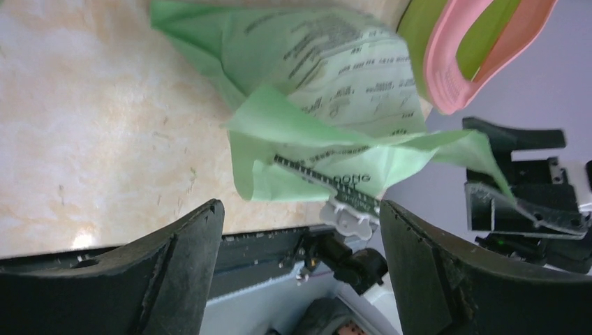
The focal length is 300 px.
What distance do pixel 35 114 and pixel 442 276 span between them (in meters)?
0.271

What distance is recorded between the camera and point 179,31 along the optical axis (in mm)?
240

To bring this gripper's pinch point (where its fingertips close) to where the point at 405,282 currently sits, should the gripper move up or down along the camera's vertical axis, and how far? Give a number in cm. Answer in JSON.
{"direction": "down", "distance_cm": 2.3}

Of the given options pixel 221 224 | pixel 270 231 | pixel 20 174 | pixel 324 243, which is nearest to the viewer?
pixel 221 224

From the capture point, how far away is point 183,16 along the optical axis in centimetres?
24.5

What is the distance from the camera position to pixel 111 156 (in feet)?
0.867

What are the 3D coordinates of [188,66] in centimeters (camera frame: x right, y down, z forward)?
(-10.3, -9.2, 27.5)

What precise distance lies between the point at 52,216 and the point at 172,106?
0.138 metres

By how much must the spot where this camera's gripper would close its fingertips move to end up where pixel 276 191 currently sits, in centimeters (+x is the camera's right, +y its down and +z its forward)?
(-1.9, -0.1, 8.6)

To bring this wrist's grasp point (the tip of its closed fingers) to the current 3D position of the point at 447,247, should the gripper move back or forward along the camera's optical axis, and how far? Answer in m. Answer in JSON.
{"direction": "back", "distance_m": 0.064}

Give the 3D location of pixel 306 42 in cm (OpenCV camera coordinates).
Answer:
(0.5, -9.7, 23.4)

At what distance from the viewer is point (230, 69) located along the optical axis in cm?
24.6

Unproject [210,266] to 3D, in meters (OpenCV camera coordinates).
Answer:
(-0.038, 0.042, 0.128)

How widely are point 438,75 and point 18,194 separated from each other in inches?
20.30

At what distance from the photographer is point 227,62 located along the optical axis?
244mm

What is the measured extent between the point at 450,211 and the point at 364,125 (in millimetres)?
644

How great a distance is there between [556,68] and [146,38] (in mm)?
873

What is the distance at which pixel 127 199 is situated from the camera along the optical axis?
0.968 ft

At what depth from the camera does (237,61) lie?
0.241 meters

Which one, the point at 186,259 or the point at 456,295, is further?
the point at 186,259

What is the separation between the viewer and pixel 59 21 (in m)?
0.199

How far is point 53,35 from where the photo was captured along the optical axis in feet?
0.654

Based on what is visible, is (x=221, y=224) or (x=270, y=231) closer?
(x=221, y=224)

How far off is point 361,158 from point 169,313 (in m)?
0.194

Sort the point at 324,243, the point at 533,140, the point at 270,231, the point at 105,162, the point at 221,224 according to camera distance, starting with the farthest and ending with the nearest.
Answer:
the point at 324,243 → the point at 270,231 → the point at 533,140 → the point at 105,162 → the point at 221,224

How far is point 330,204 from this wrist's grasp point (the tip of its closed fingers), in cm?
9.5

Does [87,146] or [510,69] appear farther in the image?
[510,69]
